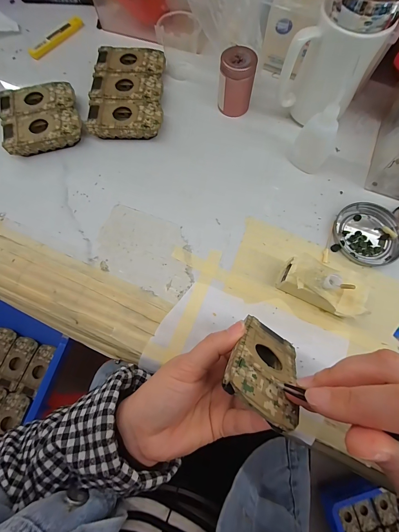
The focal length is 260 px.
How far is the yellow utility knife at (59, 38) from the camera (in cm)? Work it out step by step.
Opposite edges: (31, 57), (81, 19)
Actual size across the view ≈ 9.9 cm
Size in the image = √((81 - 31)² + (57 - 19)²) = 63 px
Distance = focal length × actual size / size in the image = 260 × 9.9 / 63 = 40.9 cm
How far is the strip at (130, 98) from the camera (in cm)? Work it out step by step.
Opposite edges: (125, 47), (125, 139)
Actual size across the view ≈ 13.0 cm
Size in the image = 139 - 47 = 92 px
Distance = focal length × actual size / size in the image = 260 × 13.0 / 92 = 36.7 cm
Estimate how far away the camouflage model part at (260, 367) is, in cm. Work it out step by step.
Opposite edges: (247, 315), (290, 432)
Actual size across the view ≈ 9.1 cm
Size in the image = √((290 - 247)² + (432 - 315)²) = 125 px
Distance = focal length × actual size / size in the image = 260 × 9.1 / 125 = 18.9 cm
